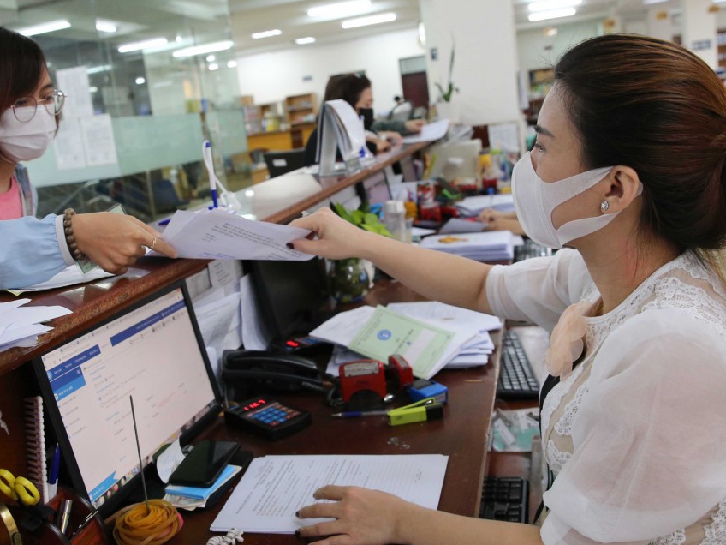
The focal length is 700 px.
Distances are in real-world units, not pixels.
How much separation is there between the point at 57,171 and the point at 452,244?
12.3 feet

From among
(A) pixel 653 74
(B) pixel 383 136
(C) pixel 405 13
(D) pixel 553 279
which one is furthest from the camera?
(C) pixel 405 13

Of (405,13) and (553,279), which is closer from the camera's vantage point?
(553,279)

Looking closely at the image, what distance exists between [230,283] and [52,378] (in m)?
0.72

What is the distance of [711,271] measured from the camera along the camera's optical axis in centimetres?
106

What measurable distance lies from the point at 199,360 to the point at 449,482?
1.79 ft

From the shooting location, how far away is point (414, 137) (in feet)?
14.9

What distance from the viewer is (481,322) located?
5.91 feet

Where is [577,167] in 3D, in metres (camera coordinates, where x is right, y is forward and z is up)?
(0.32, 1.06, 0.16)

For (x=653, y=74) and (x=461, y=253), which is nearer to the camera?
(x=653, y=74)

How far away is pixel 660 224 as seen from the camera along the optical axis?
1.02m

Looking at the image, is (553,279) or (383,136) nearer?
(553,279)

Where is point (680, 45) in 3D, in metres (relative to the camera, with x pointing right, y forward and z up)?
(0.46, 1.05, 0.33)

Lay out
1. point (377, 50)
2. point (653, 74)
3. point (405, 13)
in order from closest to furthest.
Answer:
1. point (653, 74)
2. point (405, 13)
3. point (377, 50)

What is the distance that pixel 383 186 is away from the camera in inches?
132

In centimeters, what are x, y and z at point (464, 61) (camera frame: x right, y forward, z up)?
(79, 554, 167)

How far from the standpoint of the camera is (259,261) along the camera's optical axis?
1.72 meters

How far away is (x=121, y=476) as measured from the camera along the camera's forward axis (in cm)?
111

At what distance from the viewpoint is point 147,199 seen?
5516 mm

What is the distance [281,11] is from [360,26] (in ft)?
15.7

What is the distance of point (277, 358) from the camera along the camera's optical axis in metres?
1.50

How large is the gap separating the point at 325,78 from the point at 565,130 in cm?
1782

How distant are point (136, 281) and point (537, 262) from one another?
83 centimetres
